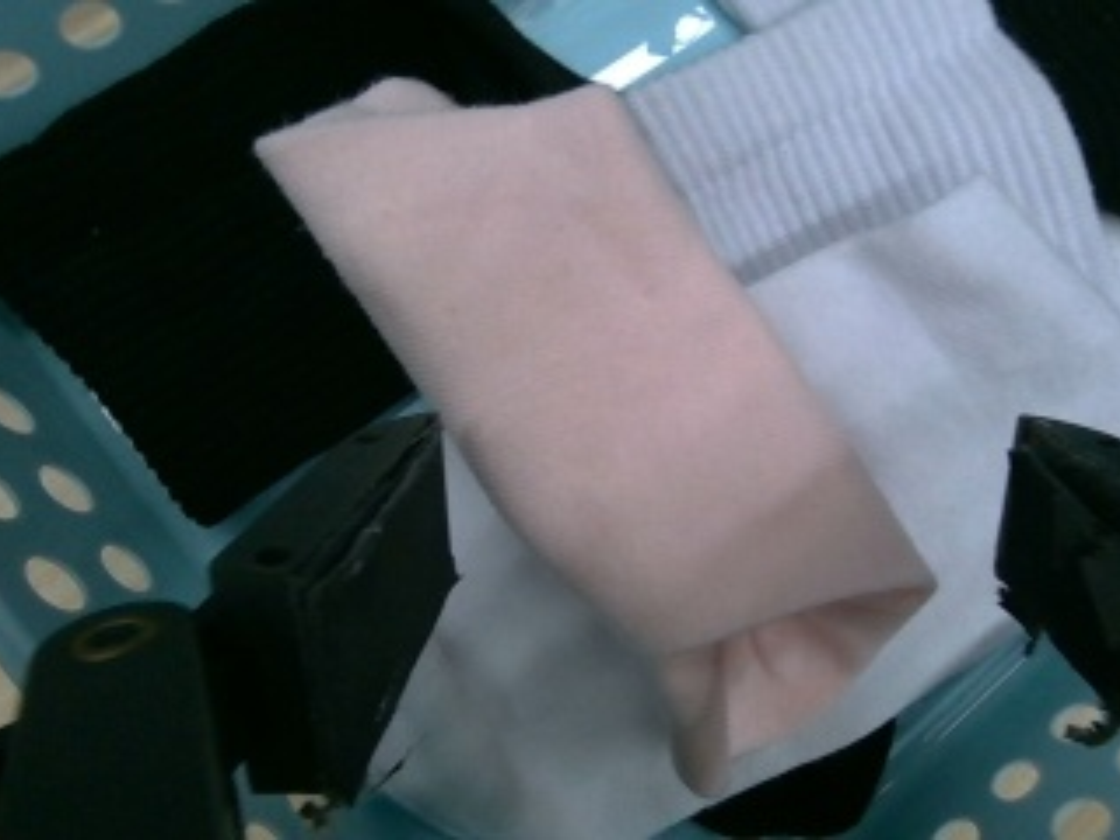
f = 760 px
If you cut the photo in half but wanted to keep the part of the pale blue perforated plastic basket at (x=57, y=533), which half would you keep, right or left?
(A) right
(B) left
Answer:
(B) left
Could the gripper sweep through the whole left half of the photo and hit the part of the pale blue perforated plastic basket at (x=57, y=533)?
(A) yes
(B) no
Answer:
(A) yes
